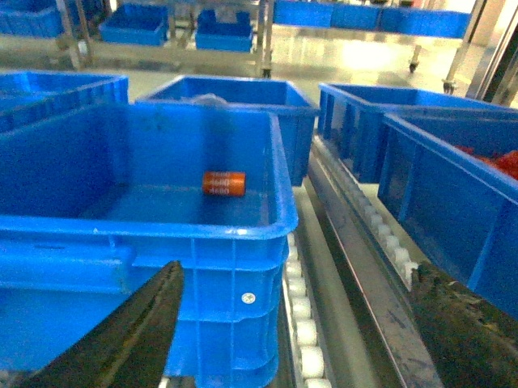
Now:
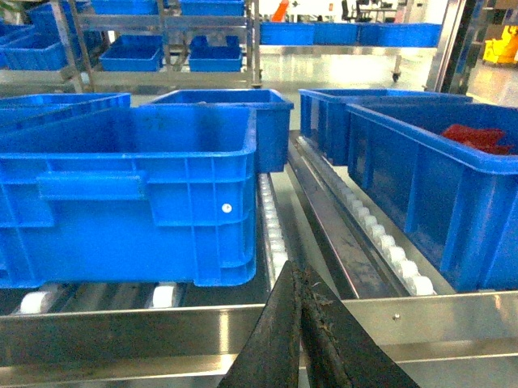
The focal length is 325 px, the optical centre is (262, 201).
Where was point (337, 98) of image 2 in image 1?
[372, 105]
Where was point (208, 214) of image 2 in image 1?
[221, 306]
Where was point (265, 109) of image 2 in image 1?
[287, 115]
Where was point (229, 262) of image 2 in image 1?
[245, 361]
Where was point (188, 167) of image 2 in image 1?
[196, 248]
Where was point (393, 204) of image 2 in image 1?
[444, 254]
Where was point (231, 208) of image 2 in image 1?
[254, 297]
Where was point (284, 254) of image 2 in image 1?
[311, 323]
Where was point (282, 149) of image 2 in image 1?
[302, 163]
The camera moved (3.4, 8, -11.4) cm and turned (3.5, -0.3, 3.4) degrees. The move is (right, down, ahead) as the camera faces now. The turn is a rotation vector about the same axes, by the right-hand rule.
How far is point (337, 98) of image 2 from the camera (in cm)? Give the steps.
Same point in image 1: (372, 105)
Lens distortion: small
Corrected for the turn = (372, 105) rotated by (-3.5, 0.3, -3.4) degrees = (367, 120)
Parallax in x = 367 - 337 = 30 px
Pixels from centre = 367 - 262 = 105 px
Depth = (focal length · move right - pixels from centre · move ahead) / parallax = (325 · 3.4 - 105 · (-11.4)) / 30 = (1105 - (-1197)) / 30 = 2302 / 30 = 76.7 cm
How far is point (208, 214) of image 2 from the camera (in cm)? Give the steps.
Same point in image 1: (221, 306)
Lens distortion: small
Corrected for the turn = (221, 306) rotated by (-3.5, 0.3, -3.4) degrees = (229, 331)
Parallax in y = 331 - 214 = 117 px
Pixels from centre = 331 - 201 = 130 px
Depth = (focal length · move down - pixels from centre · move ahead) / parallax = (325 · 8 - 130 · (-11.4)) / 117 = (2600 - (-1482)) / 117 = 4082 / 117 = 34.9 cm
